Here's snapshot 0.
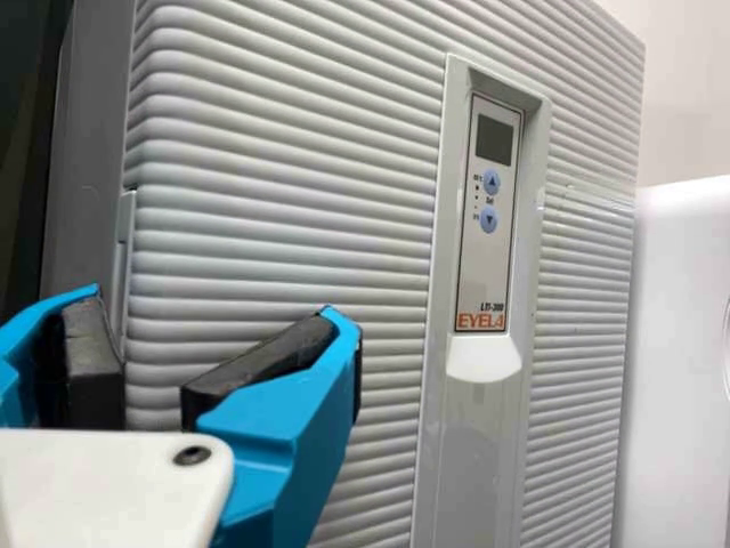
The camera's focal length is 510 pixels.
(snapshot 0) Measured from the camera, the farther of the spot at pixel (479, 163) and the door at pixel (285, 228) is the spot at pixel (479, 163).
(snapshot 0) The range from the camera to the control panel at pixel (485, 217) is 24.5cm.
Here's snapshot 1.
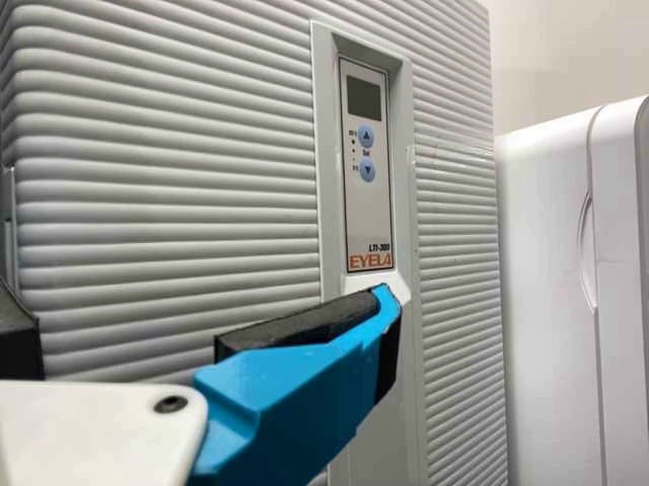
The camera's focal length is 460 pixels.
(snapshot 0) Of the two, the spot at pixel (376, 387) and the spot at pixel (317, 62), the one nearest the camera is the spot at pixel (317, 62).
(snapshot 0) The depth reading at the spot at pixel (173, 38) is 15.4cm.
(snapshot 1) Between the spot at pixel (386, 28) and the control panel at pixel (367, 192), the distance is 9.2cm.
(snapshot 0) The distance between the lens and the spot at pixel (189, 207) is 15.6cm.
